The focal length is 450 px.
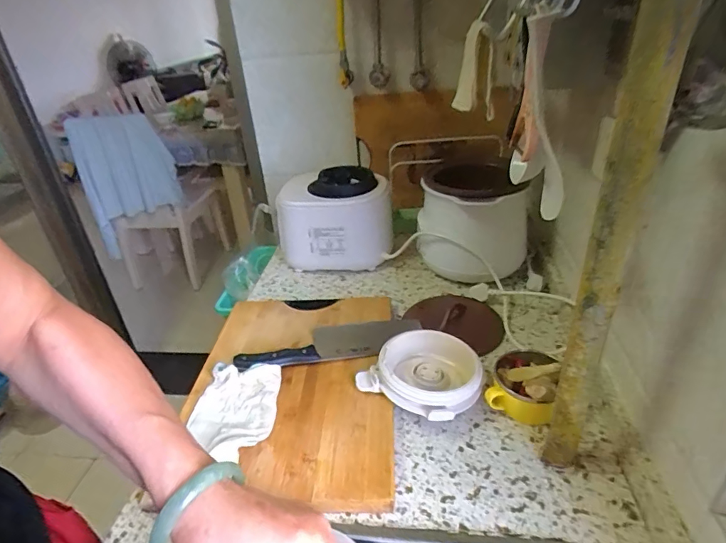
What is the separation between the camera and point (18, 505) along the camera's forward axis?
1.265 feet

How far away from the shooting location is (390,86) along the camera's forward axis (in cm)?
112.2

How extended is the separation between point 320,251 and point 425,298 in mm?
236

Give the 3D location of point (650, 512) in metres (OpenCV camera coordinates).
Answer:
(0.294, 0.247, 0.464)

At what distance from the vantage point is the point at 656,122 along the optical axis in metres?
0.309

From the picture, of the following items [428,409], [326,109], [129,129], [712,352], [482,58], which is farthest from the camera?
[129,129]

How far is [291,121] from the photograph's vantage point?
3.745 feet

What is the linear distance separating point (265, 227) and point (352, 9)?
0.546m

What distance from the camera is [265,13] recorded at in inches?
40.06

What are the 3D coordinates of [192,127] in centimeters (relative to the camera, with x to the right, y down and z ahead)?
(-89.4, -75.6, 237.6)

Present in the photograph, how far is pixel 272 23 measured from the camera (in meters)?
1.029

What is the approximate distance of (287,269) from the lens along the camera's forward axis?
979 millimetres

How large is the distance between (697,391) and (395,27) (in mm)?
923

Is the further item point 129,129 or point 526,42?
point 129,129

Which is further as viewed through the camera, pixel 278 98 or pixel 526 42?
pixel 278 98

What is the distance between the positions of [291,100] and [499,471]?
3.088 ft

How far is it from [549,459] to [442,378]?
0.164m

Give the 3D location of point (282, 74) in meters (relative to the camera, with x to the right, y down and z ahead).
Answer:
(-0.194, -0.474, 1.090)

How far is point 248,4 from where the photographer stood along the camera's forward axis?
1013 millimetres

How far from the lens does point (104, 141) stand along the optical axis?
2.058m

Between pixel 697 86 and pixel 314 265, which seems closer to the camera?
pixel 697 86

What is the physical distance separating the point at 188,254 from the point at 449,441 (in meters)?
2.086

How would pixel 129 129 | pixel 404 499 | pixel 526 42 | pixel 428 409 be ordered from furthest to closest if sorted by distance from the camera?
pixel 129 129
pixel 428 409
pixel 404 499
pixel 526 42
